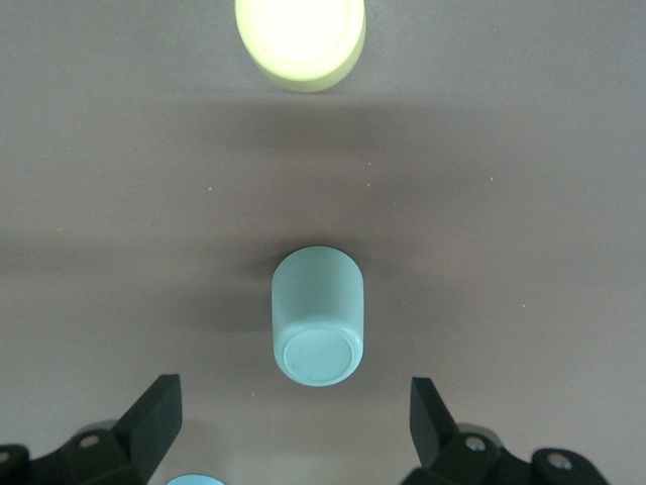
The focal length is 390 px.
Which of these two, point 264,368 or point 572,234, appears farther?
point 264,368

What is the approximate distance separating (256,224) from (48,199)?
0.507ft

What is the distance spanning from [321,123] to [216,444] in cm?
33.0

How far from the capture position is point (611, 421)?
15.06 inches

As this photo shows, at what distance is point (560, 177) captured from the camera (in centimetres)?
28.2

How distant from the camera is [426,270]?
31.3cm

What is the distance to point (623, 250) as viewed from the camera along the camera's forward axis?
306 mm

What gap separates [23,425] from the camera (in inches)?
15.05

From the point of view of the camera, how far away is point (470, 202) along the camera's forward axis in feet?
0.951

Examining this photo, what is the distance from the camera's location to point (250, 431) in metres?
0.387

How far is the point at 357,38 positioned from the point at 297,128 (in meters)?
0.098

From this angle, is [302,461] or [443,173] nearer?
[443,173]

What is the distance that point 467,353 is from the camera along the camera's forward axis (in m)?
0.347

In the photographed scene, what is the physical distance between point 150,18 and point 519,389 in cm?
42.1

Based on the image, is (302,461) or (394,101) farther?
(302,461)

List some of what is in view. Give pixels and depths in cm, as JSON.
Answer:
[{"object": "slippery mint cup", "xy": [317, 314], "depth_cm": 23.8}]

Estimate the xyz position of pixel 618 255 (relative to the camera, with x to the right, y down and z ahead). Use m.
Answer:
(0.233, 0.009, 0.308)

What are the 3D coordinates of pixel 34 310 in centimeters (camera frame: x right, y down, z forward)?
(-24.6, 5.6, 32.7)
